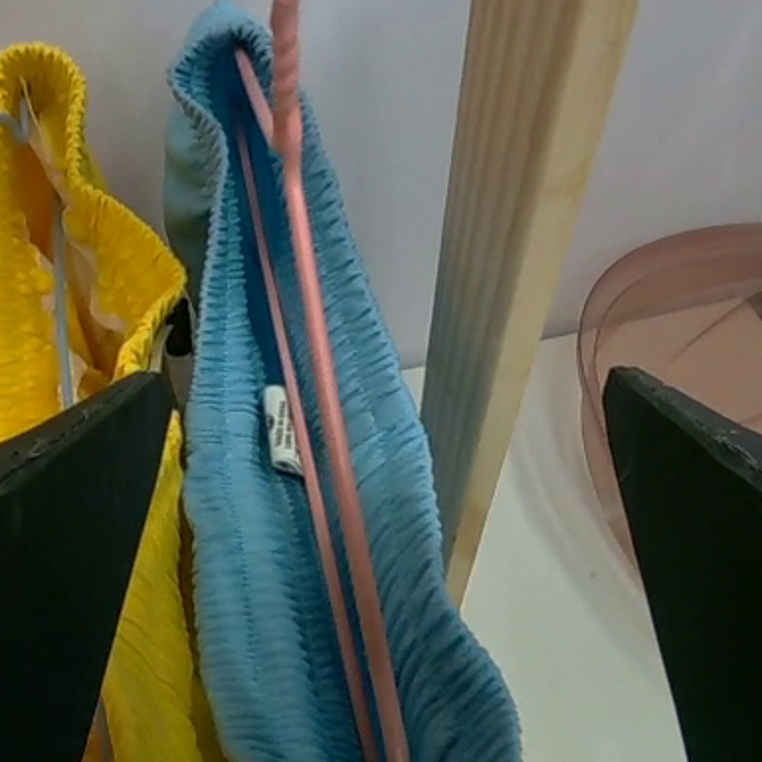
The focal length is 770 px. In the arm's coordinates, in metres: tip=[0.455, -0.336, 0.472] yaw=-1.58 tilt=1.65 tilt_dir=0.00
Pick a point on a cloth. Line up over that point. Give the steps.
Cloth: pixel (264, 618)
Where the gripper would land: (370, 540)
Gap right in the picture ≈ -0.026 m
Gap up in the picture ≈ -0.017 m
Picture right, in the arm's axes = (cos(yaw), sin(yaw)) = (cos(-1.58), sin(-1.58)) = (-0.009, -1.000)
Picture up, in the arm's axes = (-sin(yaw), cos(yaw)) = (1.000, -0.009)
Move = gap right · picture right + gap up · picture up = -0.026 · (-0.009, -1.000) + (-0.017) · (1.000, -0.009) = (-0.017, 0.026) m
Goal = tip + move = (0.455, -0.336) + (-0.017, 0.026) = (0.438, -0.310) m
Distance to move = √((-0.017)² + 0.026²) = 0.031 m
Already lined up (within 0.02 m)? 0.031 ≥ 0.02, so no
